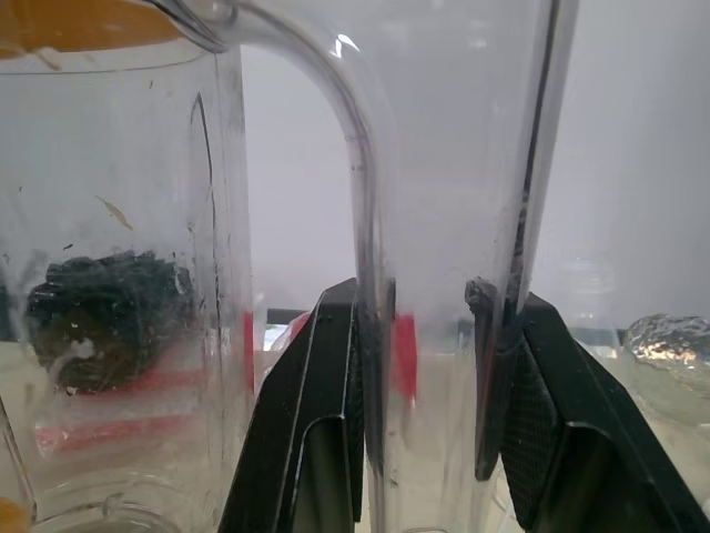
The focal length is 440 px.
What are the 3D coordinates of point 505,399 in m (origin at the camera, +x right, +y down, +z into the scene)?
(0.026, 0.022, 0.072)

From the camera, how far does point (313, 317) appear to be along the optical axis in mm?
77

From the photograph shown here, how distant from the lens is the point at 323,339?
69mm

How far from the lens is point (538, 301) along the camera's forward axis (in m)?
0.08

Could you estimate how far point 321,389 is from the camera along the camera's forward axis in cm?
6.2

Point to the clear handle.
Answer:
(372, 222)

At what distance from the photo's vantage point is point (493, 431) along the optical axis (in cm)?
7.5

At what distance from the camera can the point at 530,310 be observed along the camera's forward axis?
0.07 m

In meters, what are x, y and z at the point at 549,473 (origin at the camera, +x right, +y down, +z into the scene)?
(0.028, 0.029, 0.060)

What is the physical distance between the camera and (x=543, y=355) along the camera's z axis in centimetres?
6.5

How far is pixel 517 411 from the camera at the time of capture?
0.07 m
